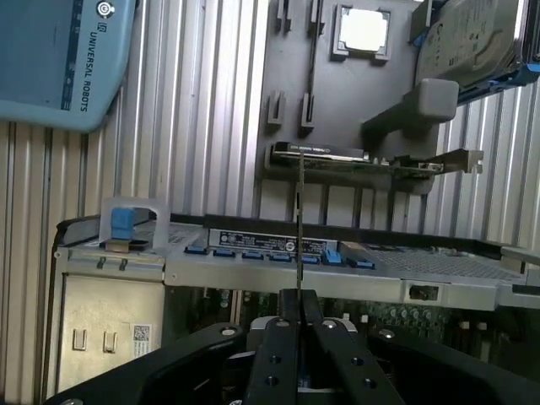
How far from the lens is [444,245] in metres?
0.38

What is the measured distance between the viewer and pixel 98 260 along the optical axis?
0.710 feet

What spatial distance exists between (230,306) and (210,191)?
0.433 feet

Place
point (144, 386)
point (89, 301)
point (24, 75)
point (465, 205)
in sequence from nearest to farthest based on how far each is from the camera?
point (144, 386) → point (89, 301) → point (24, 75) → point (465, 205)

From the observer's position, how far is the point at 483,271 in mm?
274

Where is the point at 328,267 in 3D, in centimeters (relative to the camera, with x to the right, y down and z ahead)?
(4.2, 4.3, 23.4)

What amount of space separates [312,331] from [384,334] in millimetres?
23

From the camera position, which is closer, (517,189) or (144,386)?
(144,386)

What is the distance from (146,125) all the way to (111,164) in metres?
0.06

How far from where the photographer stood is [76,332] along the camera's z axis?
0.22m

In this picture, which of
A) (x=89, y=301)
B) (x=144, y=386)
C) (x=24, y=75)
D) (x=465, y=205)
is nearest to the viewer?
(x=144, y=386)

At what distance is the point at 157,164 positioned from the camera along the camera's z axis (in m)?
0.38

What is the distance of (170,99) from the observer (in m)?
0.37

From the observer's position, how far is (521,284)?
243 millimetres

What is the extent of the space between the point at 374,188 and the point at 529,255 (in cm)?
16.0

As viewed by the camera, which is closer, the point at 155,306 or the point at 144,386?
the point at 144,386

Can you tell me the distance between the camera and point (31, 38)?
33.4 centimetres

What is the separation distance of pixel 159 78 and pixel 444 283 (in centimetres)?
34.7

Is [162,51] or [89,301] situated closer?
[89,301]

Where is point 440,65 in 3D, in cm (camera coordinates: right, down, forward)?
(16.9, -13.9, 32.4)

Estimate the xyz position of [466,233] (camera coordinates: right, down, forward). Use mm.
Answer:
(238, 33, 399)

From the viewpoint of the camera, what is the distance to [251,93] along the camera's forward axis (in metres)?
0.38

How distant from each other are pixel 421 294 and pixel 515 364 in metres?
0.22
